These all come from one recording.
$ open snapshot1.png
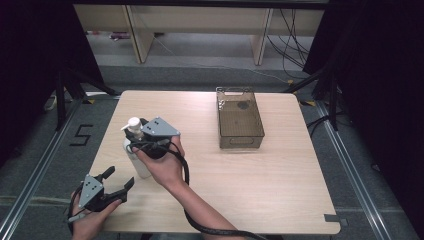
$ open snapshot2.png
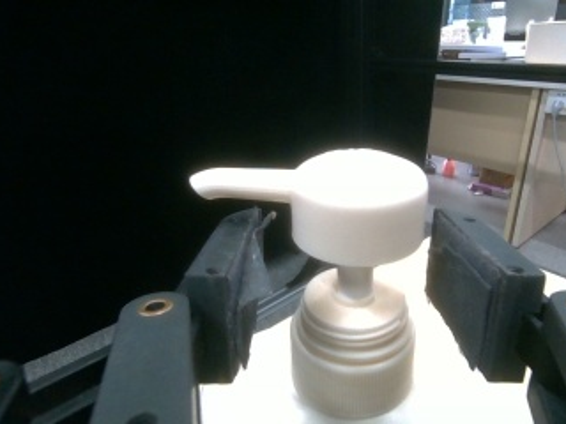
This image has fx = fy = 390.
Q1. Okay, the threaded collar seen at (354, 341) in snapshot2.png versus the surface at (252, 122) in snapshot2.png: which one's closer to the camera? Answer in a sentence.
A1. The threaded collar seen at (354, 341) in snapshot2.png is the nearer one.

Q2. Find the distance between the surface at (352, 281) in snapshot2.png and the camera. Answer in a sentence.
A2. It's 9.5 cm away.

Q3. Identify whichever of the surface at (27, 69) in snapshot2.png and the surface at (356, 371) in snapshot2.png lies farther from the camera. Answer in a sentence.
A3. The surface at (27, 69) in snapshot2.png, it's more distant.

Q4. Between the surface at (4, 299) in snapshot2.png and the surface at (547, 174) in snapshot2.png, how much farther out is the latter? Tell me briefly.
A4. Close to 36.5 cm.

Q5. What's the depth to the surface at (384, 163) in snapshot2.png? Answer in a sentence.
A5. The surface at (384, 163) in snapshot2.png sits about 8.4 cm away.

